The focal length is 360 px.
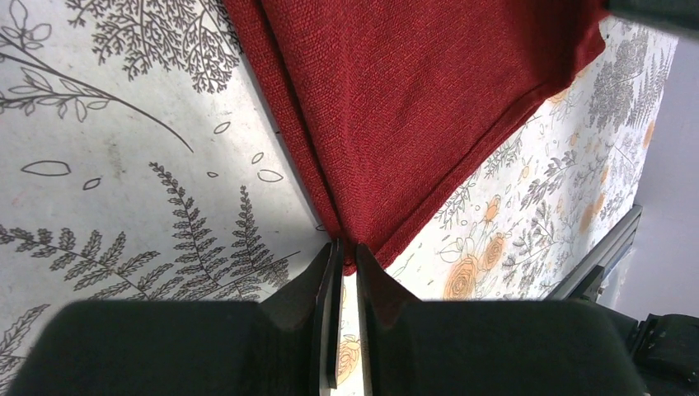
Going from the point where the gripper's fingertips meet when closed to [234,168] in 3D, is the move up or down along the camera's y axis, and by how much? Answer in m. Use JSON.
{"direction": "up", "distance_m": 0.029}

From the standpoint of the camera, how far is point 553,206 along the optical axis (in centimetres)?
32.1

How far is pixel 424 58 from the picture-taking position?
0.154 metres

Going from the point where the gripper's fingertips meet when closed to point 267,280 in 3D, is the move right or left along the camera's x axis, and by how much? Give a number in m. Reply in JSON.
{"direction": "left", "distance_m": 0.030}

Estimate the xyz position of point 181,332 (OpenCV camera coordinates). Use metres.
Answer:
(-0.016, 0.012, 0.032)

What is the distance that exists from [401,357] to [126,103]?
9.1cm

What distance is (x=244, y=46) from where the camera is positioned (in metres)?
0.105

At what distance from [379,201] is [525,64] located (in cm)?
13.3

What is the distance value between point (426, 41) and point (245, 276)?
122 millimetres

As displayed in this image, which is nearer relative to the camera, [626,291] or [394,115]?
[394,115]

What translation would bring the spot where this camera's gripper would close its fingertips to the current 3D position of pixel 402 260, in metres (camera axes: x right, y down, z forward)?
(0.030, 0.012, 0.040)

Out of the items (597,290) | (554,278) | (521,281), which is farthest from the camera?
(597,290)

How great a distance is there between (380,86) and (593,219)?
0.403 meters

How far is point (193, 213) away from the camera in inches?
4.31

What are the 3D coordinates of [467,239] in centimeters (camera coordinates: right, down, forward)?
(7.6, 2.5, 23.1)

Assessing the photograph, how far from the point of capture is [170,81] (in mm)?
96

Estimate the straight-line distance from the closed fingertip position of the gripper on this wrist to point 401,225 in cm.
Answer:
3.7

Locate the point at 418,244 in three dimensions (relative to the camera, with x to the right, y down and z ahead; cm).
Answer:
(3.7, 2.3, 19.4)

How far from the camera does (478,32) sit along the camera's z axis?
17.3 cm

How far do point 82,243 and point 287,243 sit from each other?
0.064 metres

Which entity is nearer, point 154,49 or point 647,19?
point 154,49

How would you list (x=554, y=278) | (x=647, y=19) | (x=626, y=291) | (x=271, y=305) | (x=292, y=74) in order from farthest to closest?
(x=626, y=291), (x=554, y=278), (x=647, y=19), (x=292, y=74), (x=271, y=305)

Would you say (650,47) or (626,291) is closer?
(650,47)

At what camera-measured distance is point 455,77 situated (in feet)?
0.565

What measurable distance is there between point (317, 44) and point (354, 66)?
0.022 m

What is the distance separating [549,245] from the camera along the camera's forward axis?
0.343m

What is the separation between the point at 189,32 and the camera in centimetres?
9.6
